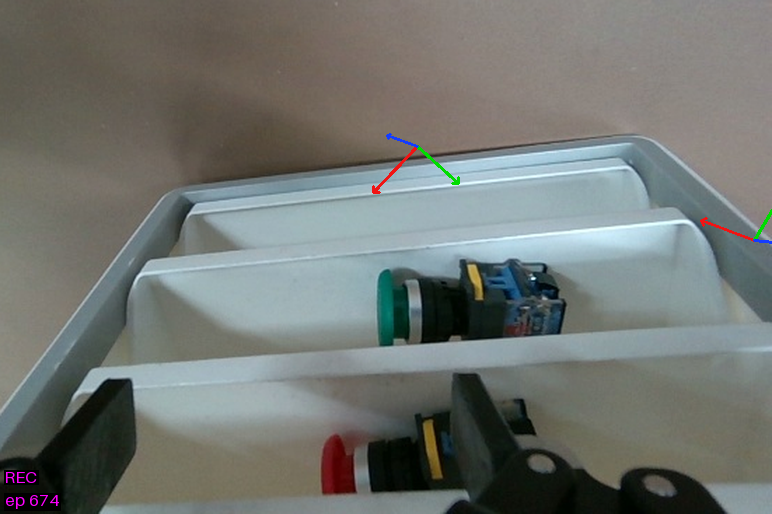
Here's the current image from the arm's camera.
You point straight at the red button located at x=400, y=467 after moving 3 centimetres to the right and 3 centimetres down.
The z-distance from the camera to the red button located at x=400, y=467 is 18 centimetres.
